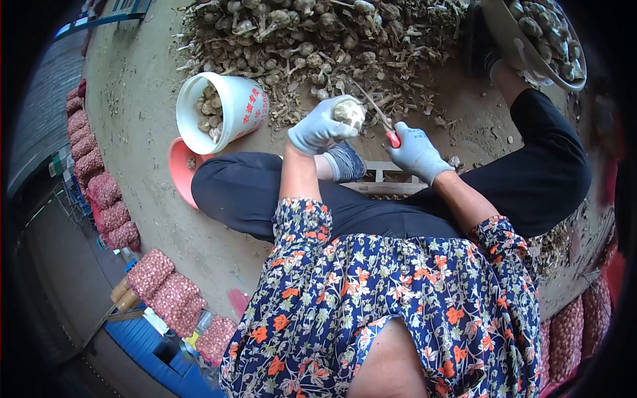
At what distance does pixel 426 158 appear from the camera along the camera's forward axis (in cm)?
29.7

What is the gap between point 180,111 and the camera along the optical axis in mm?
508

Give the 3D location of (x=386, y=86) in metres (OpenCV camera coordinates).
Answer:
(0.191, -0.339, 0.484)

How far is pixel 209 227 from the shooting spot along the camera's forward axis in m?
1.159

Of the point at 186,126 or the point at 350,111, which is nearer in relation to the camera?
the point at 350,111

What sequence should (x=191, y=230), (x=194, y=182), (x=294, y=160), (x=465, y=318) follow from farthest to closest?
(x=191, y=230), (x=194, y=182), (x=294, y=160), (x=465, y=318)

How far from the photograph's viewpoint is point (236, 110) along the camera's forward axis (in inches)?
18.82

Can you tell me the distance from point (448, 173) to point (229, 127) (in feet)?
1.706

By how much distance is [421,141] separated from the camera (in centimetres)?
30.9

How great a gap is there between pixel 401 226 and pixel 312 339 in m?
0.209

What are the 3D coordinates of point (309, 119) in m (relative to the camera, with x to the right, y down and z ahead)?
(-0.016, -0.146, 0.322)

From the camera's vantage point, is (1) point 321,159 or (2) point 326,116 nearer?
(2) point 326,116

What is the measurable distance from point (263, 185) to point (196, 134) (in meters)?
0.424

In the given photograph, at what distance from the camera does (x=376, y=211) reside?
353mm

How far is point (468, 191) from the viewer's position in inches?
10.30

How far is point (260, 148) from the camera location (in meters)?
0.716

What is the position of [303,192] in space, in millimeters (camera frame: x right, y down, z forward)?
(-27, -23, 350)

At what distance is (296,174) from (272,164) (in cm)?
12.8

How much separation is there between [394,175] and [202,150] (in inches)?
24.25

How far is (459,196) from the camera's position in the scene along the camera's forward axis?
0.265 metres

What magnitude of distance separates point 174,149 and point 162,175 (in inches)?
19.97

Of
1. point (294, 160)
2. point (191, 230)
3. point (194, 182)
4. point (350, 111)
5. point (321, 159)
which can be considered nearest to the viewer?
point (350, 111)

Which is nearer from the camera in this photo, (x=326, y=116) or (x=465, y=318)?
(x=465, y=318)
